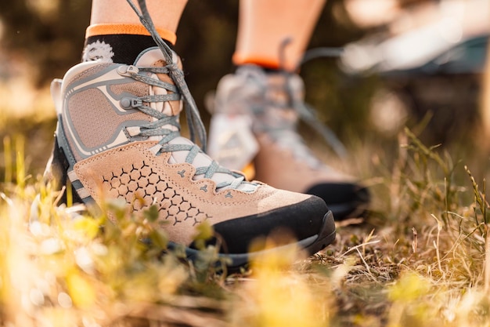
**Tell me how wide the hiking boot located at column 165, row 160 is. A rough figure will do.**
approx. 11 centimeters

**How long is the hiking boot located at column 165, row 160 in reality? A rough figure will do.**
approx. 29 centimeters

**how long is the thing, the orange sock cuff located at column 127, row 30
A rough figure will do.**
approx. 8 centimeters

